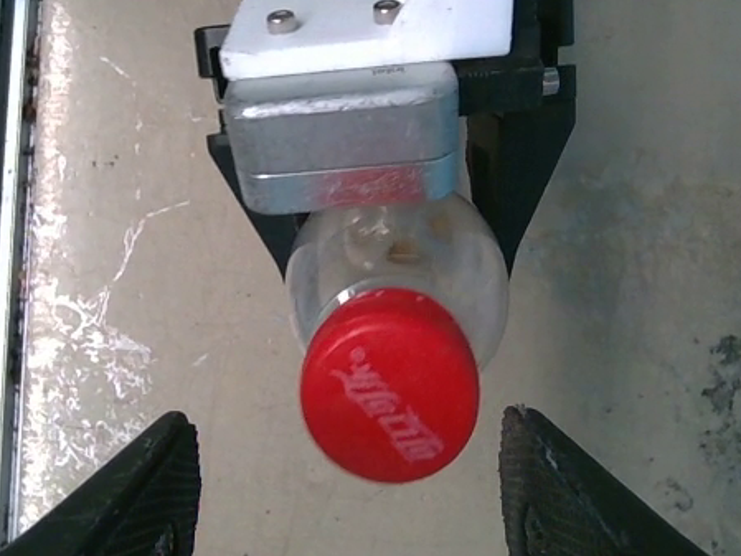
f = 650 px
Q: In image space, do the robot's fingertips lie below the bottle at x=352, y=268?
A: Yes.
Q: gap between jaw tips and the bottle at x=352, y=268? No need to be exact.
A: 5 cm.
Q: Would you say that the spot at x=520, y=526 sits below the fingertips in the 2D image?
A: Yes.
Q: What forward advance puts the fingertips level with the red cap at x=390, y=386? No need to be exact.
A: 1 cm.
